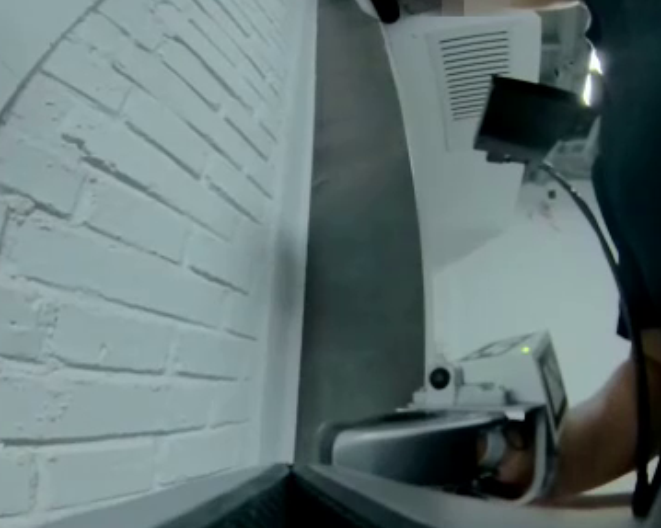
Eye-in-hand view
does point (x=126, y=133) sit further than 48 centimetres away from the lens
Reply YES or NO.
NO

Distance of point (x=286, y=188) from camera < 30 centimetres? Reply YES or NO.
NO

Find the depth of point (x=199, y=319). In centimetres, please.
Looks like 30.2 centimetres.

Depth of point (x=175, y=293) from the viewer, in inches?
It's roughly 10.9 inches from the lens.

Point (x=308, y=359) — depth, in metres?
The camera is 0.429 metres from point (x=308, y=359).

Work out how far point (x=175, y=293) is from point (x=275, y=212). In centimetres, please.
roughly 26.6 centimetres

